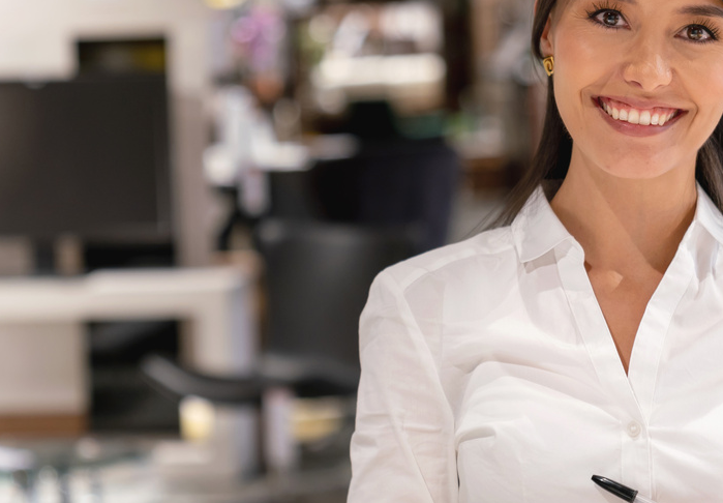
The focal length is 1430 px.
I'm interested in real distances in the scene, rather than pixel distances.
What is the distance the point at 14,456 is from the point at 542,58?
2.50 meters

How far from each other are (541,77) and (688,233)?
0.28 m

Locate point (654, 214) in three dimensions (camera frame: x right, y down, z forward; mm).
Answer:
(291, -37, 1405)

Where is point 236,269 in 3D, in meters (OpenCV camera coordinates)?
(-0.51, 0.07, 5.90)

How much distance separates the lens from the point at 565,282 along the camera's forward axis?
1.36m

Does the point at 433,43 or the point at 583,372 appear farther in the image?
the point at 433,43

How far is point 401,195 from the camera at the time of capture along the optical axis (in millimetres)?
6720

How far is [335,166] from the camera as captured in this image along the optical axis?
666 cm

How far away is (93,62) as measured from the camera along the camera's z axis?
5842 mm

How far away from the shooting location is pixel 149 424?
6.03 meters

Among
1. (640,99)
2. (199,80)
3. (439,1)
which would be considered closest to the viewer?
(640,99)

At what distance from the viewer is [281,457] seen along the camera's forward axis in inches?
227

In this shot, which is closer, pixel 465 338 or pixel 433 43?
pixel 465 338

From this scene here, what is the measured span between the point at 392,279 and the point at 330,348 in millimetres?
3776

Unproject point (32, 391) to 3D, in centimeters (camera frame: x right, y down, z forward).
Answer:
(-138, 59, 613)

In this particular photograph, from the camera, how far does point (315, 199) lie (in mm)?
6730

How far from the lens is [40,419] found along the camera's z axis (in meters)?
6.12

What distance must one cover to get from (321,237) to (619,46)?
3.88 m

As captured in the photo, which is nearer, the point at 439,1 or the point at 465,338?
the point at 465,338

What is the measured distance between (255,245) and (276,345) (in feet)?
1.45

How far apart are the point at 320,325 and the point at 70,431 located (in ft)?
4.87

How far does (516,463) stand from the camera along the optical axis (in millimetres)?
1288

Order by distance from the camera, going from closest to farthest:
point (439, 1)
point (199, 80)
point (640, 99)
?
point (640, 99) < point (199, 80) < point (439, 1)
